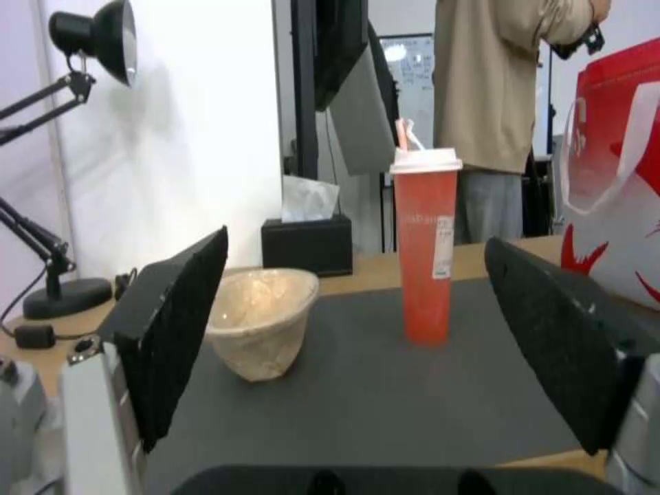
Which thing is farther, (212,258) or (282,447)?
(282,447)

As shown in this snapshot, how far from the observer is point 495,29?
114.7 centimetres

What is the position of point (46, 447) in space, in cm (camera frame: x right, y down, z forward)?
(-6.0, 3.2, 7.0)

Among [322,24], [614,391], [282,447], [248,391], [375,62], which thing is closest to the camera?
[614,391]

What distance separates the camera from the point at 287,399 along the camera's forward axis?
0.359m

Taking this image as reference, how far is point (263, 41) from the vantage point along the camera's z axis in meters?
0.816

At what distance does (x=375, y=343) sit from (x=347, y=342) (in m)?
0.039

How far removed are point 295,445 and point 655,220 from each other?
0.498 meters

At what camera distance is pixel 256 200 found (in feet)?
2.809

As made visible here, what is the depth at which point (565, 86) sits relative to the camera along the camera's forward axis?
2.887 meters

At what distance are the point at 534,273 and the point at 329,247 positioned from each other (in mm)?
625

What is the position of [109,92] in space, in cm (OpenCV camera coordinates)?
(-52.7, -28.4, 78.9)

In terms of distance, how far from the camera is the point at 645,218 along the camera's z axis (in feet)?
1.429

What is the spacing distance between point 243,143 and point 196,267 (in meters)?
0.782

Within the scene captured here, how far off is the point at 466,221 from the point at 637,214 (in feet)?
3.061

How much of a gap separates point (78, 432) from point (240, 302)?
1.401ft

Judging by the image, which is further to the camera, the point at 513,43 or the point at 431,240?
the point at 513,43

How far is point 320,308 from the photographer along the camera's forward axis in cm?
58.0

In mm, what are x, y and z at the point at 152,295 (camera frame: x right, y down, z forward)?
(-47, 9, 88)

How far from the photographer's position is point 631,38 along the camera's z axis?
2885 mm

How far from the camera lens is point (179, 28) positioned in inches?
31.17

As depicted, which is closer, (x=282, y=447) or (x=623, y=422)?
(x=623, y=422)

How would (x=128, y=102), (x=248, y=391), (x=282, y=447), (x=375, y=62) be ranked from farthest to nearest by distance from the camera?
1. (x=375, y=62)
2. (x=128, y=102)
3. (x=248, y=391)
4. (x=282, y=447)
